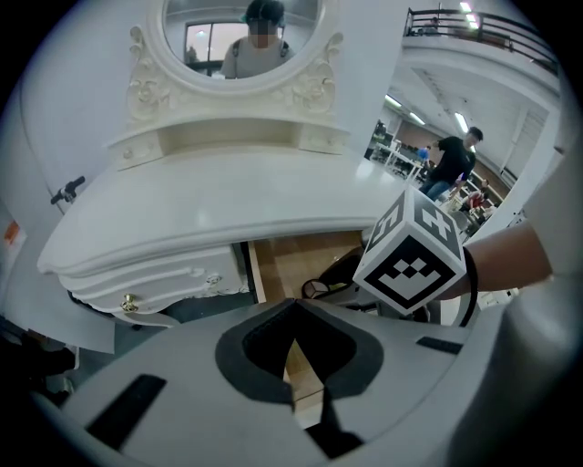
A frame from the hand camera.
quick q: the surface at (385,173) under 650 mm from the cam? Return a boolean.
True
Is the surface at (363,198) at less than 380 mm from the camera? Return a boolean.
True
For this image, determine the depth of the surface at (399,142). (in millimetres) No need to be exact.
3525
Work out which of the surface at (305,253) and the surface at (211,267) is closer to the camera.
surface at (211,267)
